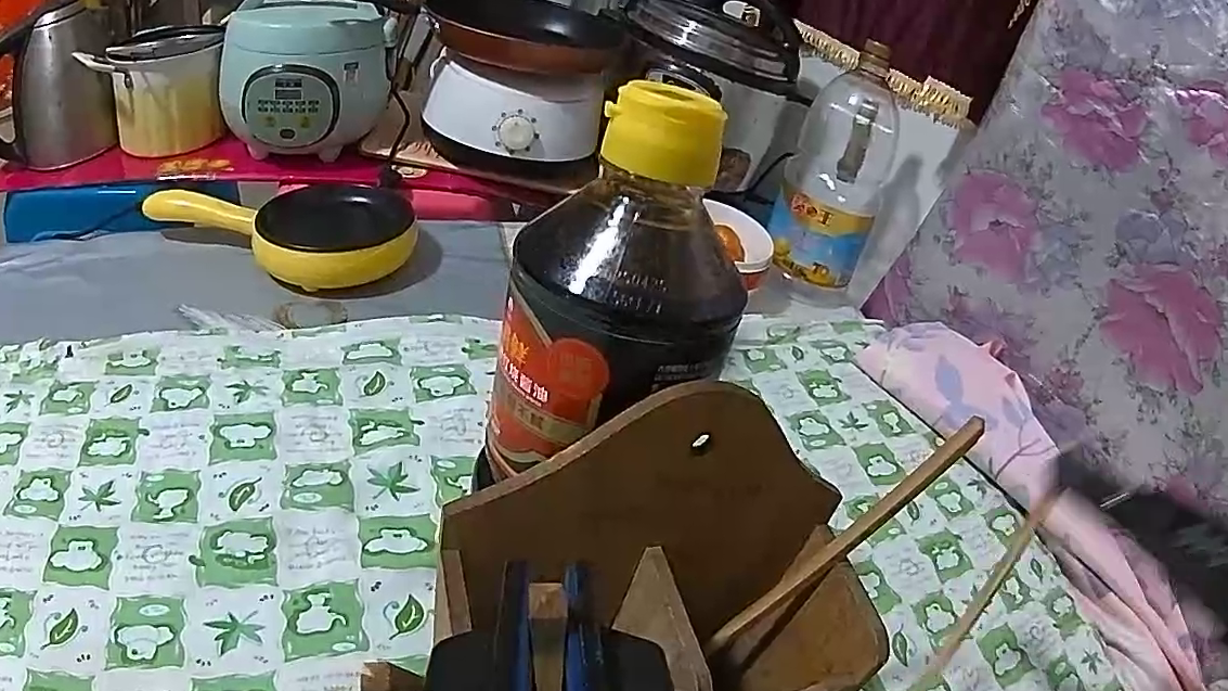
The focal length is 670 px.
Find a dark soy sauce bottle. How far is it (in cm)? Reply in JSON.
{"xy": [621, 285], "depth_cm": 17.9}
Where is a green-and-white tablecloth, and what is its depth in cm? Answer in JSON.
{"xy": [112, 546], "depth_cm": 31.1}
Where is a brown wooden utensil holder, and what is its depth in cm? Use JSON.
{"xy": [654, 524], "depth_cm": 21.1}
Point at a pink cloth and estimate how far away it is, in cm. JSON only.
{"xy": [979, 394], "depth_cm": 50.5}
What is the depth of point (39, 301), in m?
0.473
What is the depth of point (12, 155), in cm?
62.9
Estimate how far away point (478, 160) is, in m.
0.747
